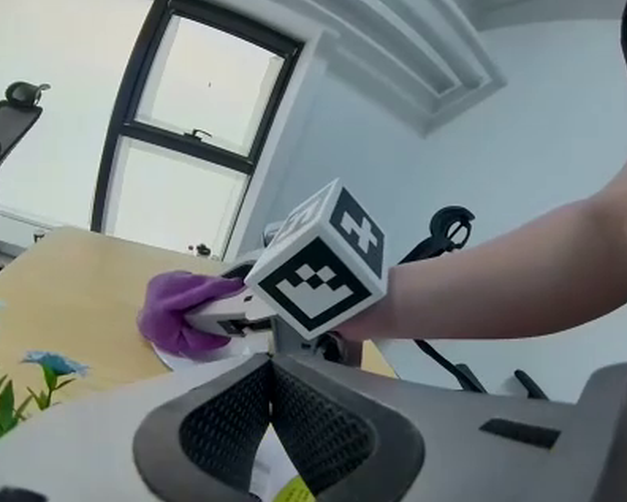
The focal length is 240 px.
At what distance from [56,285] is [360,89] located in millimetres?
1633

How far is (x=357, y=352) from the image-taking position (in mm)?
230

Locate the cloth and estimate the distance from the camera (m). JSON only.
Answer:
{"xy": [176, 309], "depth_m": 0.204}

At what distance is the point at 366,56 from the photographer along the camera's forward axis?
1.220 m

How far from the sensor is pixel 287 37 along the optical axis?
1172 mm

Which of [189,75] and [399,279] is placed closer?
[399,279]

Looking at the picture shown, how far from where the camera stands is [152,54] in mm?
915

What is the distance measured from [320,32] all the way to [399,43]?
0.548m

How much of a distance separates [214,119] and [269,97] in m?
0.386

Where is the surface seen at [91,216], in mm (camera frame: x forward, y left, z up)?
(1136, 1428, 214)

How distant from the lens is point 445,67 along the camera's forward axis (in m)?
1.274

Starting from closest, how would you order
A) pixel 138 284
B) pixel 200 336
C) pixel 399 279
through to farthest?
pixel 399 279 < pixel 200 336 < pixel 138 284

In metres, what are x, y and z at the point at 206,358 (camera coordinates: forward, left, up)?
(0.243, 0.118, -0.125)

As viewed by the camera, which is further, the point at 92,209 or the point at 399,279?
the point at 92,209

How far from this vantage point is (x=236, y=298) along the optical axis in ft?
0.642

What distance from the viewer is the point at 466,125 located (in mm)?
1375

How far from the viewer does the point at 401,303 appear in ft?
0.596

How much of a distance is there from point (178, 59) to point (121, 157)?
704 mm
